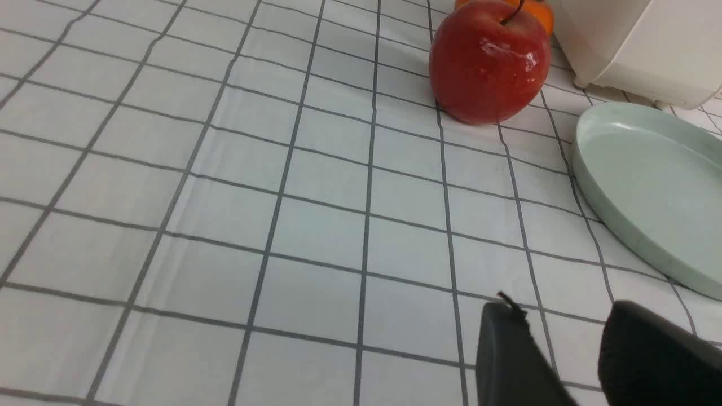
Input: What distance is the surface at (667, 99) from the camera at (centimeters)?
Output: 43.1 centimeters
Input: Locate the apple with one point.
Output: (487, 62)
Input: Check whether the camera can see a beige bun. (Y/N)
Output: N
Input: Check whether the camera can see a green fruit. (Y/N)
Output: N
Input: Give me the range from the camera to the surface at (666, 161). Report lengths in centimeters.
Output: 38.2 centimeters
